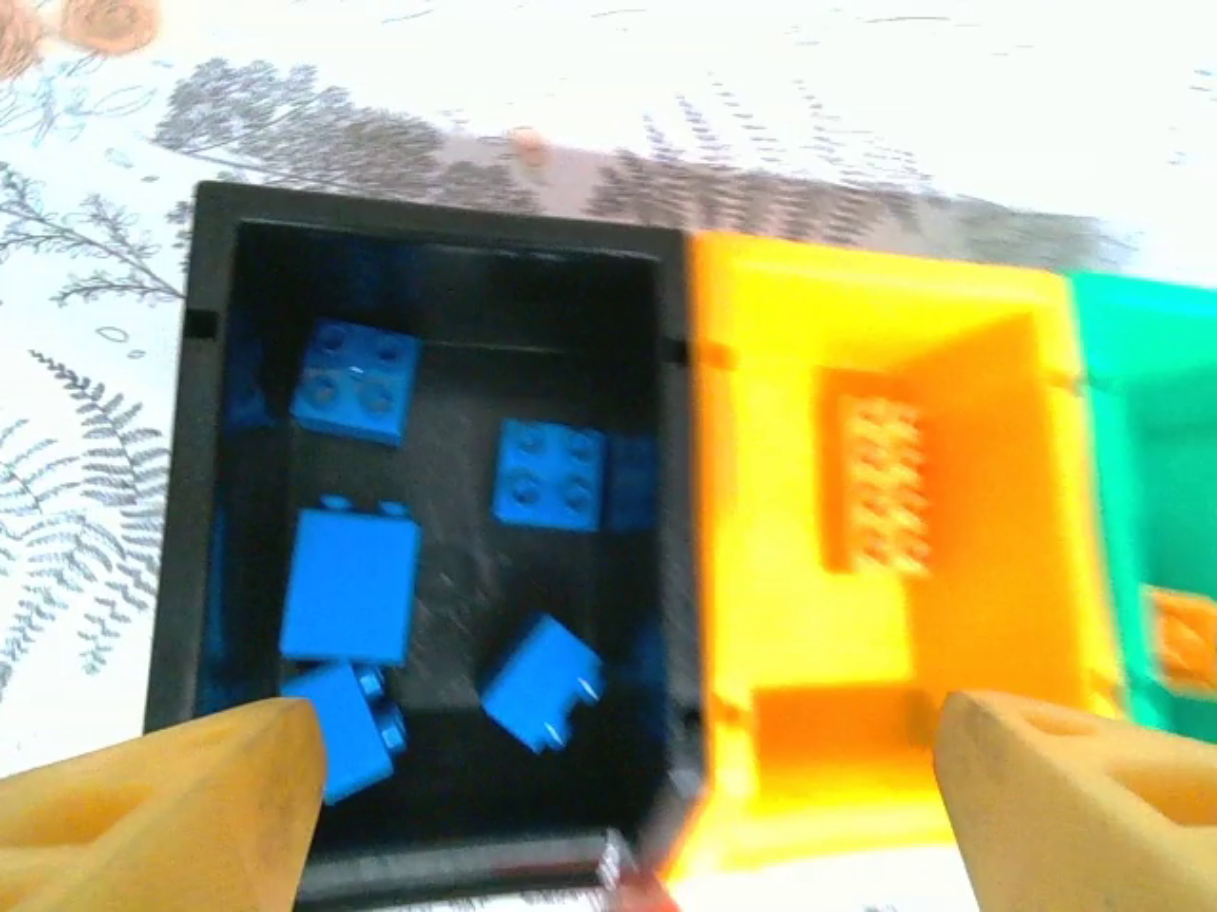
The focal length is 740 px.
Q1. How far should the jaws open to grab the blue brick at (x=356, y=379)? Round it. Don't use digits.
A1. Three centimetres.

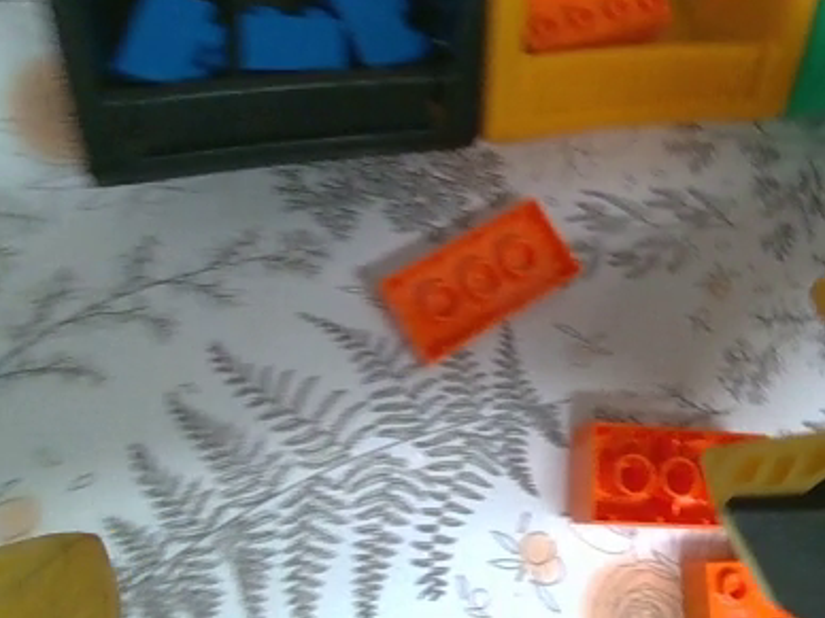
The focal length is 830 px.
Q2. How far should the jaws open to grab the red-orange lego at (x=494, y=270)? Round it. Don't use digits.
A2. Three centimetres.

